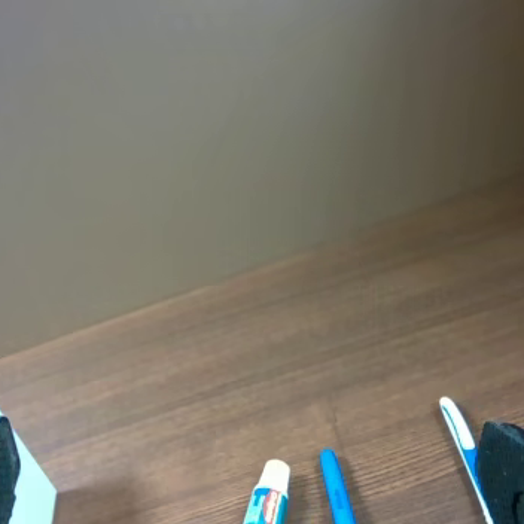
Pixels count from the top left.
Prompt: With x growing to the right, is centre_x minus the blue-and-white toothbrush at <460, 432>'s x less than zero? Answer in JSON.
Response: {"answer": "yes"}

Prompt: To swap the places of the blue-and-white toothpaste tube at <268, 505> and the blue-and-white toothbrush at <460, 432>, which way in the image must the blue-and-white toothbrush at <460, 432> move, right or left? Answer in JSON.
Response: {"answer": "left"}

